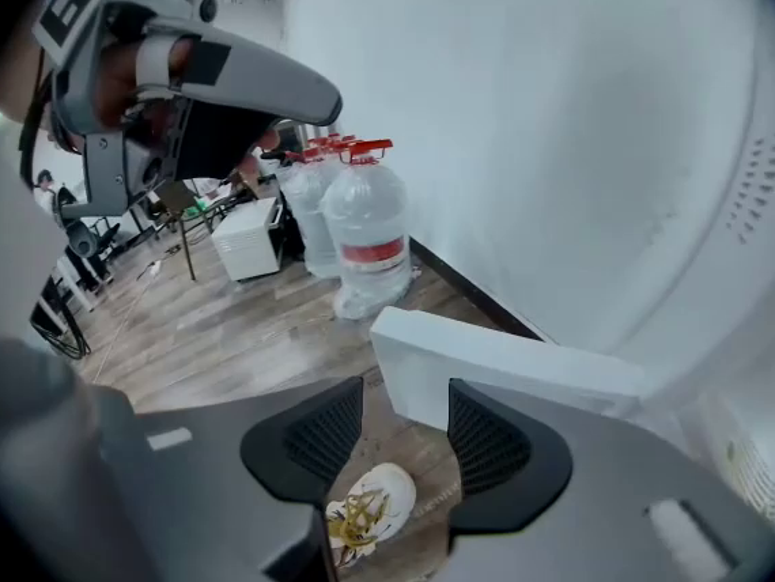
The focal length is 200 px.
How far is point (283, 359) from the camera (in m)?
0.569
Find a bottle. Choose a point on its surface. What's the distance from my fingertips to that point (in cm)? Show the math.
Where the fingertips would meet: pixel (392, 377), depth ≈ 10.7 cm
Bottle: pixel (365, 204), depth ≈ 51.1 cm
Ahead = object depth − fingertip depth = 51.1 − 10.7 = 40.4 cm
Right of the fingertips ≈ -9.7 cm
Down from the fingertips ≈ -25.1 cm
Straight-line distance = √(ahead² + right² + down²) = √(40.4² + (-9.7)² + (-25.1)²) = 48.5 cm
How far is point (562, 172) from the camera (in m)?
0.311
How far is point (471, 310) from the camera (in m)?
0.690
